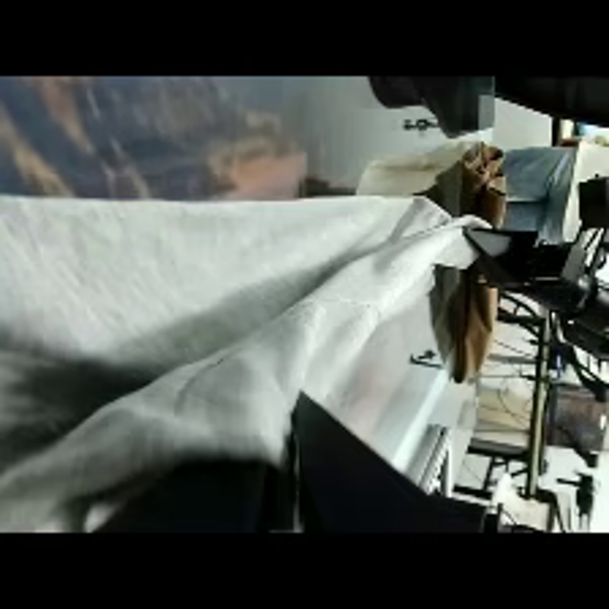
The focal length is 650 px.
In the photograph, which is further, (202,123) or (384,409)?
(384,409)

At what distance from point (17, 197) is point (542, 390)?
283.5 cm

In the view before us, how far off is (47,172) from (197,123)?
0.120 meters

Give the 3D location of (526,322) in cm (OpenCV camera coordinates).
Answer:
(101.8, 3.1, 274.0)

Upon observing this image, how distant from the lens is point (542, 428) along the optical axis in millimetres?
3009

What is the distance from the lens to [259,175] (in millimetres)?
462

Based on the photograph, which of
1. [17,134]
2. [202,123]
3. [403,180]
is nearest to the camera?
[17,134]

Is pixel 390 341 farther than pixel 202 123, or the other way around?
pixel 390 341

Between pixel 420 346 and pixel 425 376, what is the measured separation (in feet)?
0.202

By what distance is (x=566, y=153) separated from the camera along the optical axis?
2.300 m

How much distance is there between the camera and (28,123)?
0.288 m

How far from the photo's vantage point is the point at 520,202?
2331 millimetres

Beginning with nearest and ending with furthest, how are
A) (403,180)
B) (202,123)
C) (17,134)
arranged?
1. (17,134)
2. (202,123)
3. (403,180)

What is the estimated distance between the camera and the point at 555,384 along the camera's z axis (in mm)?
2907

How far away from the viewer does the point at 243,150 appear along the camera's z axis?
439mm

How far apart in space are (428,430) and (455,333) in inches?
6.21

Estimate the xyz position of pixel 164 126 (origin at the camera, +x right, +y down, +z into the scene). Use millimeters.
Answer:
(-67, -106, 367)

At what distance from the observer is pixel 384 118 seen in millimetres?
660

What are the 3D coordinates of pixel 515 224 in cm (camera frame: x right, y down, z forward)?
(82.3, -32.2, 231.9)

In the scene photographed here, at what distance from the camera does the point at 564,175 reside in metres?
2.288

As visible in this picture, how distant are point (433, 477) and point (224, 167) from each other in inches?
22.70

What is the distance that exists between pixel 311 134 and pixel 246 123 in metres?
0.100
